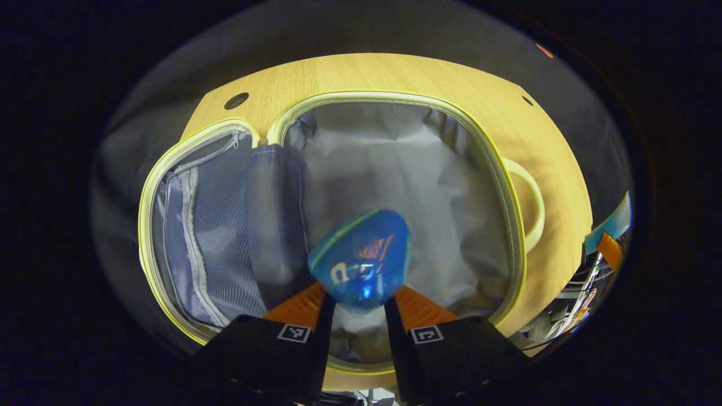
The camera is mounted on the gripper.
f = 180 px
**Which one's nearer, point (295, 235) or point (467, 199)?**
point (295, 235)

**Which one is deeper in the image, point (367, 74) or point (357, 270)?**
point (367, 74)

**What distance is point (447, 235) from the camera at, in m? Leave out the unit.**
0.188

